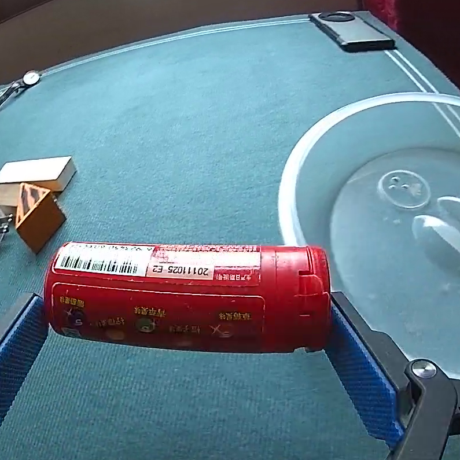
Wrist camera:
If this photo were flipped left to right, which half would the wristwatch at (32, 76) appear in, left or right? right
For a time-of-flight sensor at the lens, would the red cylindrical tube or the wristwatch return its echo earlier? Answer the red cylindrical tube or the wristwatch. the red cylindrical tube
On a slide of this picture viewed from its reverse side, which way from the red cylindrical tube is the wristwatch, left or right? right
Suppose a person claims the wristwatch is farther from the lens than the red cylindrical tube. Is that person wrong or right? right
